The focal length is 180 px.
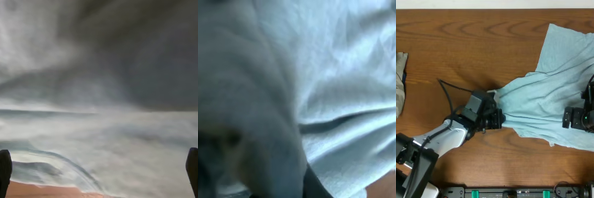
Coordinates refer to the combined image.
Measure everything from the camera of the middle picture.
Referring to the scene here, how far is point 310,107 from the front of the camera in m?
0.14

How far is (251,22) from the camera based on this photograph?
0.336 ft

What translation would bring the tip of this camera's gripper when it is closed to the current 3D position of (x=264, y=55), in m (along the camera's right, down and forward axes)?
(-0.015, -0.060, 0.012)

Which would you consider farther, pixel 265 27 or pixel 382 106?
pixel 382 106

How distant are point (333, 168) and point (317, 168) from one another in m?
0.02

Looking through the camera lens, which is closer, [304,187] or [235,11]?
[304,187]

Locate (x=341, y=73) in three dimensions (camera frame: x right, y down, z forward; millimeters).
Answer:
(39, -22, 159)

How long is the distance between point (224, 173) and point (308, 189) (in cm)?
5.4

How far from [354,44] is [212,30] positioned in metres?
0.12

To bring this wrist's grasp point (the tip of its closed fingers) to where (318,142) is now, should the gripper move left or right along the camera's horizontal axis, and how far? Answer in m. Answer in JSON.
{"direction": "right", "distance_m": 0.022}

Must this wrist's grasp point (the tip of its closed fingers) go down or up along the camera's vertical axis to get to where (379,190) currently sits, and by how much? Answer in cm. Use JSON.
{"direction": "down", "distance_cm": 7.0}

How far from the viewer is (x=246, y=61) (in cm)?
9.9

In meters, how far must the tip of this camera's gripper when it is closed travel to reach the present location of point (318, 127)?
0.06

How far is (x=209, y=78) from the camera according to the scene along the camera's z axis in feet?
0.29

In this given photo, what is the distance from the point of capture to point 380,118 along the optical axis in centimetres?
19.5

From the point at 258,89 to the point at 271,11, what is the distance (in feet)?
0.17

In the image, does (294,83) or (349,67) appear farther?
(349,67)

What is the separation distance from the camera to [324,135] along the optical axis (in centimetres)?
14.7

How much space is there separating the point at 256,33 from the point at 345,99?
3.71 inches

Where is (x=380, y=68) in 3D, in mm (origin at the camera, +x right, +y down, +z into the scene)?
(89, -32, 194)

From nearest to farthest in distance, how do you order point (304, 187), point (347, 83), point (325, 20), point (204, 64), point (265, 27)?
1. point (304, 187)
2. point (204, 64)
3. point (265, 27)
4. point (325, 20)
5. point (347, 83)

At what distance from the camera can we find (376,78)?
0.19 meters

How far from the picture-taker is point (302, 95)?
13.3 cm

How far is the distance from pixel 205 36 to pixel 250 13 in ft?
0.10

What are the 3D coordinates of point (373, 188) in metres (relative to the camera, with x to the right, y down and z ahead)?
(0.084, 0.098, 0.198)

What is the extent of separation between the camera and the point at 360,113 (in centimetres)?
17.6

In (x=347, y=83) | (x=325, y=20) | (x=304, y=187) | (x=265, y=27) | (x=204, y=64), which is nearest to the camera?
(x=304, y=187)
